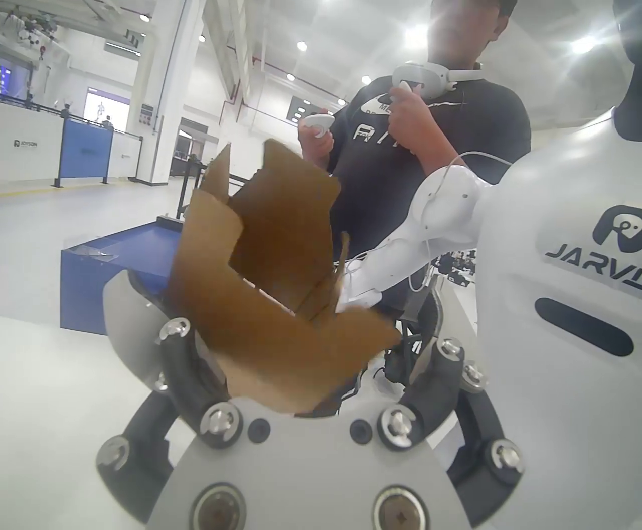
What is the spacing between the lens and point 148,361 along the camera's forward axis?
3.12 inches

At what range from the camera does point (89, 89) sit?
464.8 centimetres

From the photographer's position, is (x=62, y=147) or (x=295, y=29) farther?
(x=295, y=29)

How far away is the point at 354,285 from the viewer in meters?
0.51

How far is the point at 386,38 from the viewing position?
4.72 metres

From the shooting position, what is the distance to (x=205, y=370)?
77 millimetres

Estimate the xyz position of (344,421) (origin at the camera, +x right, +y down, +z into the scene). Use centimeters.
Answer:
(0.8, 4.0, 6.0)

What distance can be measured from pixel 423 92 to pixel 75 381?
3.228 feet

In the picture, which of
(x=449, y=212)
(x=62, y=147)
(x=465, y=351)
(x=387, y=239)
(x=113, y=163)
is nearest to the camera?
(x=465, y=351)

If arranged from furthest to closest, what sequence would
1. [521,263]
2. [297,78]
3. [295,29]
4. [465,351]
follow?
[297,78]
[295,29]
[521,263]
[465,351]

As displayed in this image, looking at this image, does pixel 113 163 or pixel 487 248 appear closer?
pixel 487 248

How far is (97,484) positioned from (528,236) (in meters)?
0.60

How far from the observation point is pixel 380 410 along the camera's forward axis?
6.2 centimetres

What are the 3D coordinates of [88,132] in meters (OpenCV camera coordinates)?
(-3.801, -2.234, 3.770)

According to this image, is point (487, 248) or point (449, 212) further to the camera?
point (449, 212)

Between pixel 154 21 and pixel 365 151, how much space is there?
21.456 feet

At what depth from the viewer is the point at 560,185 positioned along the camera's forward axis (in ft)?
0.61

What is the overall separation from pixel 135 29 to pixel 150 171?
9.069 ft

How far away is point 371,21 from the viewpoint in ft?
14.69

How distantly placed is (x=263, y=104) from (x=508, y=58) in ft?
19.89

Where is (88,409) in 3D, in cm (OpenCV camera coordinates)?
(-38.9, 25.2, 38.4)

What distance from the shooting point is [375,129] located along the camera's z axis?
2.043ft

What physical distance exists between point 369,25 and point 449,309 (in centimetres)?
671.6
